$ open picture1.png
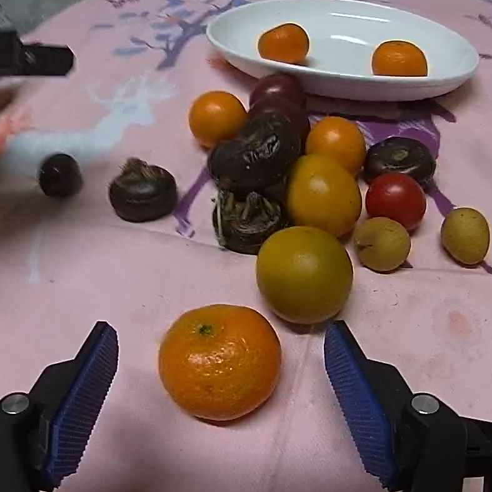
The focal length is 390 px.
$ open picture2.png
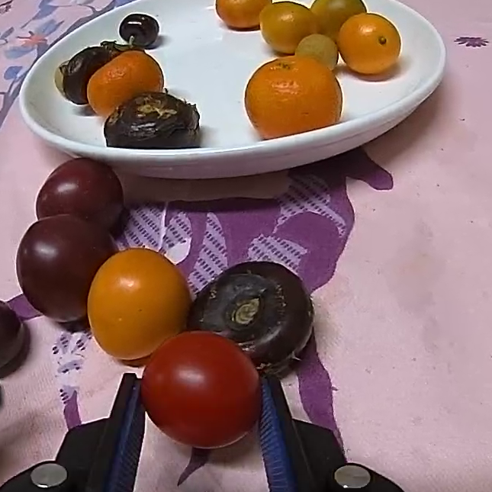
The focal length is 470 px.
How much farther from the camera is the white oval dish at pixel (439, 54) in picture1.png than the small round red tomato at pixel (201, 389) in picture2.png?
0.202 meters.

